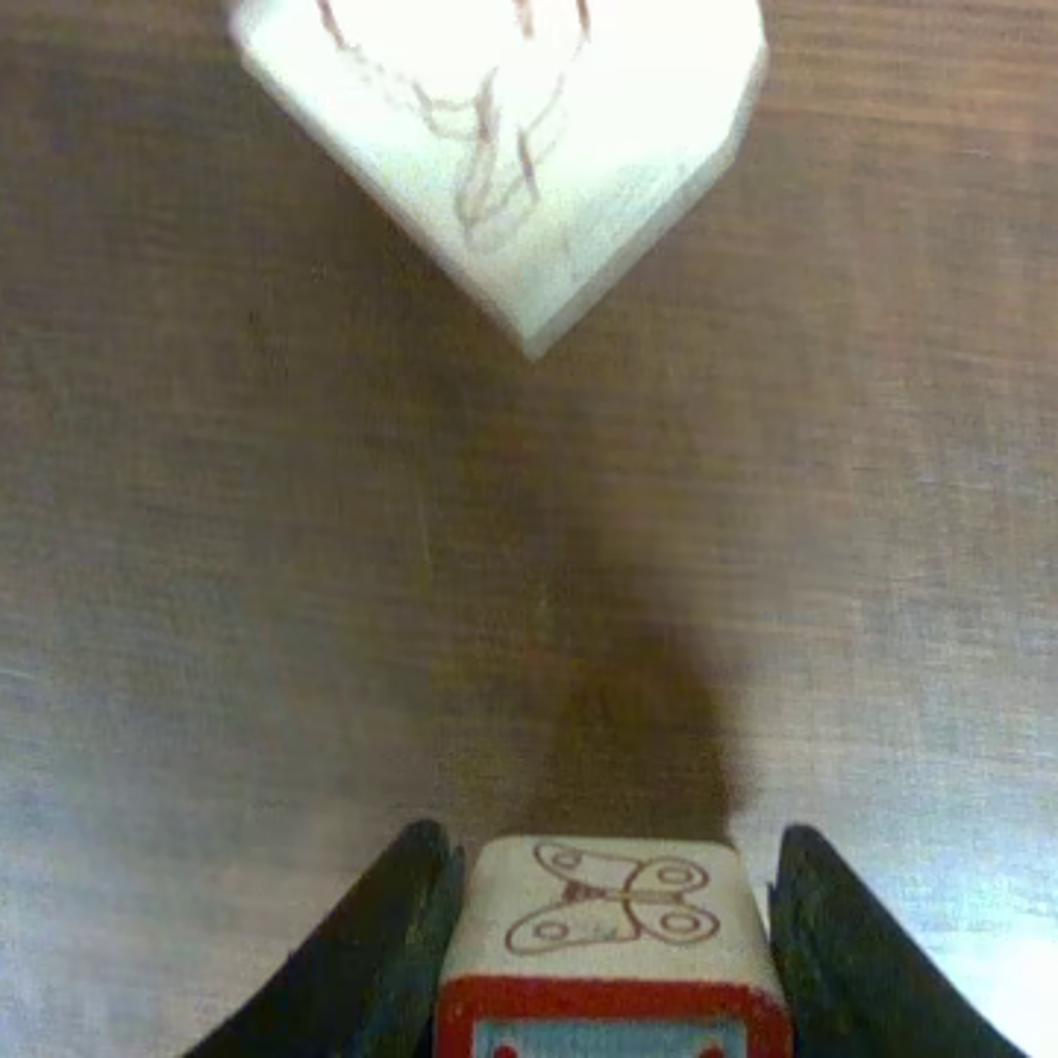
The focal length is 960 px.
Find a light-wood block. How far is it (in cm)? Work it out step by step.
Location: (606, 950)
Endpoints: (451, 947), (765, 947)
Size in pixels = 765 - 451 = 314 px
Actual size ~ 2.6 cm
Depth = focal length * actual size / size in pixels = 960 * 2.6 / 314 = 7.9 cm
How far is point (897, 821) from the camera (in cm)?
11.3
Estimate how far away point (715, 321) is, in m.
0.11
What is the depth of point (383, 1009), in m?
0.07
